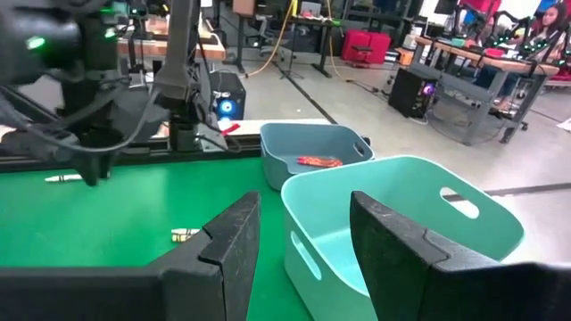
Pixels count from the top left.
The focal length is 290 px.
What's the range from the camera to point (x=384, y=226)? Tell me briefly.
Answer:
Its depth is about 7.8 centimetres.
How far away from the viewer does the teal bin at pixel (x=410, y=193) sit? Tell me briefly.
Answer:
It's 47.7 centimetres away.
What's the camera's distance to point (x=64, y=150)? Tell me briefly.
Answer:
28.4 centimetres from the camera.
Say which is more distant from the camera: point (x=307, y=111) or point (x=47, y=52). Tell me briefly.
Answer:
My answer is point (x=307, y=111).
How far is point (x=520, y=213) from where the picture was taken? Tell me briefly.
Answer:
Close to 204.5 centimetres.
